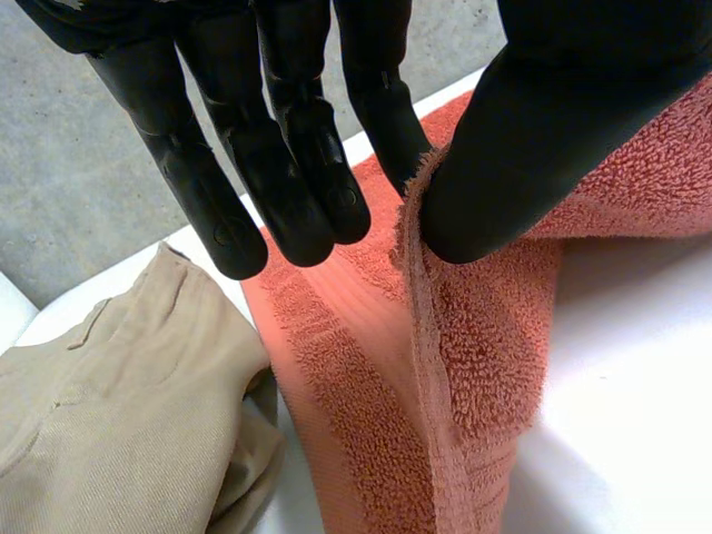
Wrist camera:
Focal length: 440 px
[request] Tell me how far into the scene the spot at pixel column 36, row 415 sits, measured from the camera. (in centimeters) Just the number.
[reply] 16.7
[request] Can you tell how far the spot at pixel column 66, row 217 is from the camera (centimeters)? Just the number.
[reply] 58.2
[request] I'd like to know the distance between the spot at pixel column 86, row 99 and the spot at pixel column 100, row 273. (in centimeters) Just the number.
[reply] 23.3
[request] Which one is deeper in the image, the spot at pixel column 664, row 510 or the spot at pixel column 95, row 209?
[reply] spot at pixel column 95, row 209
[request] Would you say the spot at pixel column 690, row 426 or the spot at pixel column 100, row 273 is farther from the camera?
[reply] spot at pixel column 100, row 273
[request] the depth at the spot at pixel column 86, row 99 (centimeters)? Just the number.
[reply] 54.3
[request] Distance, the spot at pixel column 690, row 426 to the spot at pixel column 664, row 510 (centimeters)? Just the number.
[reply] 2.8
